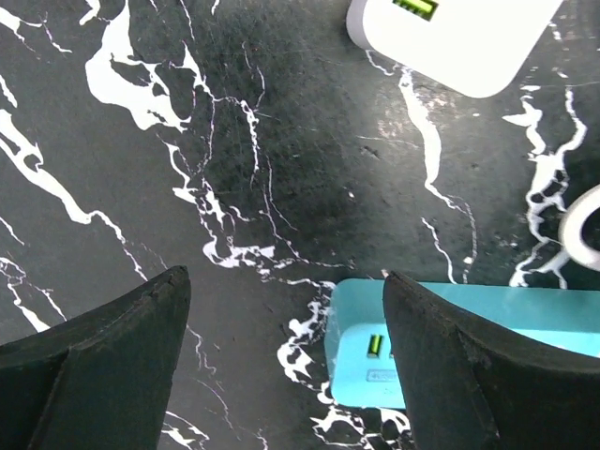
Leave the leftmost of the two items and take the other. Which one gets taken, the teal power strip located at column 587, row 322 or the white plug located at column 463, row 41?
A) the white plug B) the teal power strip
B
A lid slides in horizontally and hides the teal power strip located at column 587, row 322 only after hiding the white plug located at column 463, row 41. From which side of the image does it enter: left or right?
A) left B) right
A
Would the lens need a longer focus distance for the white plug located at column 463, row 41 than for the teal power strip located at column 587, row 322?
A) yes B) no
B
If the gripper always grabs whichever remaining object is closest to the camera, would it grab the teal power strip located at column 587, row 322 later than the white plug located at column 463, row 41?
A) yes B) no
A
